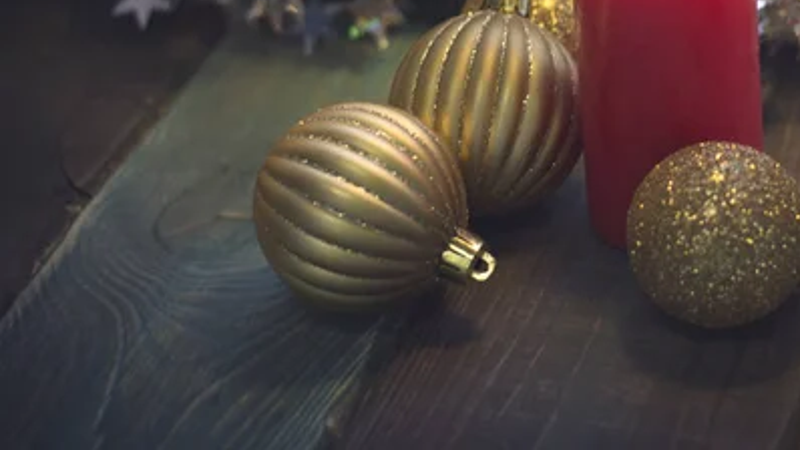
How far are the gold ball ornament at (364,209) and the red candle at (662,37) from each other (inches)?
about 3.7 inches
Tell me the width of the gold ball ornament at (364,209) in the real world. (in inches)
about 2.2 inches
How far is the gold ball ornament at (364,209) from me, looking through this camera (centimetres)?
about 65.2 centimetres
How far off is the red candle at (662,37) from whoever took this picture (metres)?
about 0.666 metres
